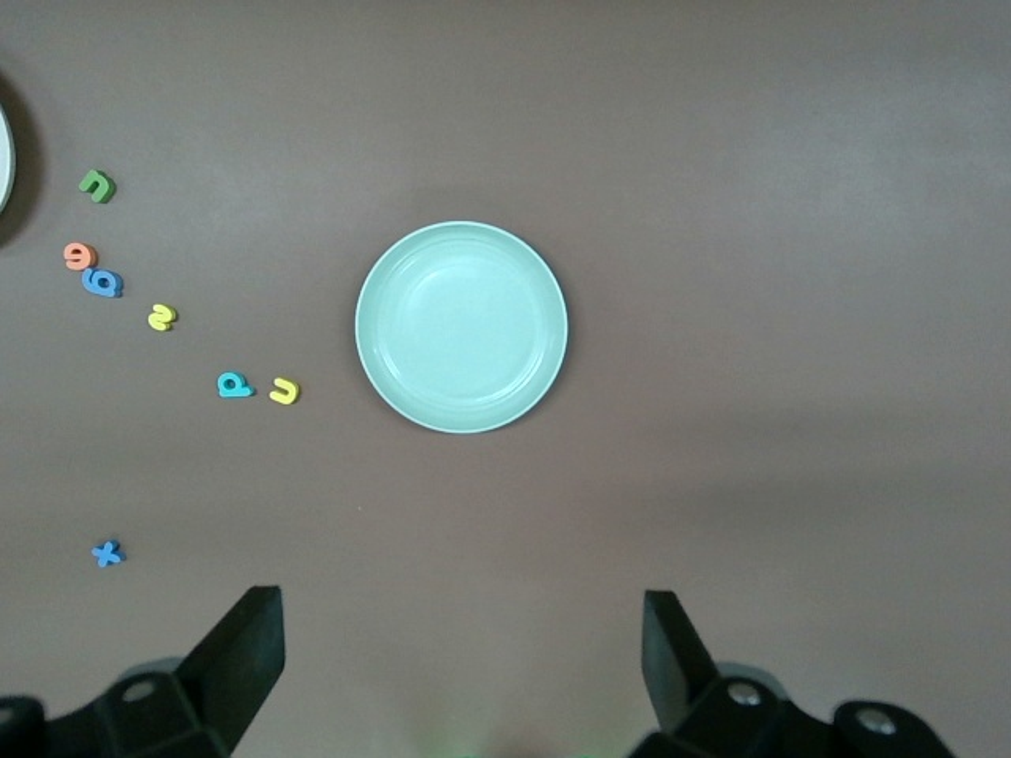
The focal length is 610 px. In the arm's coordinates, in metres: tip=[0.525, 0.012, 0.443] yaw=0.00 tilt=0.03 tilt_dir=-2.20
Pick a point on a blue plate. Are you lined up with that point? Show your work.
Blue plate: pixel (462, 322)
Going straight down, the gripper lands at: (503, 378)
Error right in the picture ~ -0.039 m
Error up in the picture ~ 0.054 m
Picture right, in the arm's axes = (cos(yaw), sin(yaw)) = (cos(0.00), sin(0.00)) = (1.000, 0.000)
Picture up, in the arm's axes = (-sin(yaw), cos(yaw)) = (0.000, 1.000)
Move = error right * picture right + error up * picture up = -0.039 * (1.000, 0.000) + 0.054 * (0.000, 1.000) = (-0.039, 0.054) m
Target = tip + move = (0.525, 0.012) + (-0.039, 0.054) = (0.486, 0.066) m
Distance to move = sqrt((-0.039)**2 + 0.054**2) = 0.067 m
Lined up (within 0.02 m)? 0.067 >= 0.02, so no
